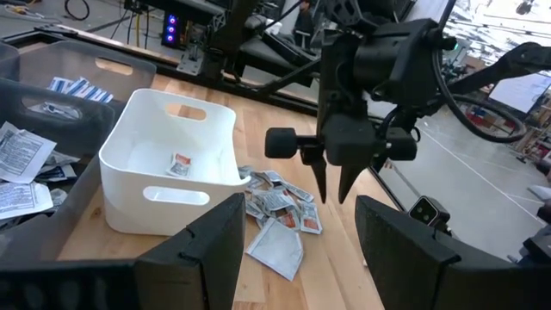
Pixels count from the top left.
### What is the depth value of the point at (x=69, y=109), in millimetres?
304 millimetres

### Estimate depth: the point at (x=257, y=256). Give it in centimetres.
31.0 centimetres

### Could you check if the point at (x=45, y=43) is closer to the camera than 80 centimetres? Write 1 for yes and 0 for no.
1

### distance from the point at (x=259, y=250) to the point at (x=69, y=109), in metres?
0.262 metres

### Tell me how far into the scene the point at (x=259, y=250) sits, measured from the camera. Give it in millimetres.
317 millimetres

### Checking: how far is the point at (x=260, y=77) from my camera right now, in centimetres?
85.6 centimetres

